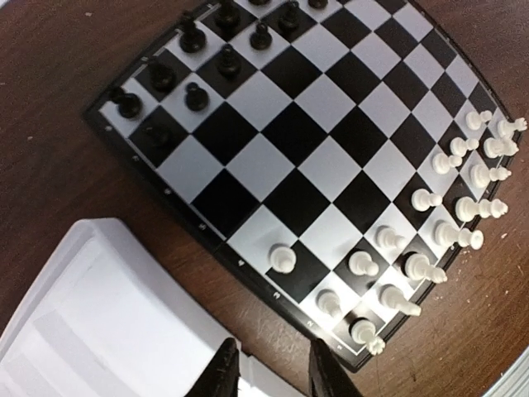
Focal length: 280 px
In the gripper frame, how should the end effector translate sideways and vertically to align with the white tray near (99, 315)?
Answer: 13.5cm left, 6.2cm down
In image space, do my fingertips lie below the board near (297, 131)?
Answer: Yes
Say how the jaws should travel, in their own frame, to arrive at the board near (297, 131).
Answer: 1.4cm right, 5.8cm up, 11.7cm forward
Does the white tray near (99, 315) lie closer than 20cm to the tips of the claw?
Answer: Yes
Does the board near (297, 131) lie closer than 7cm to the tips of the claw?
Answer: No
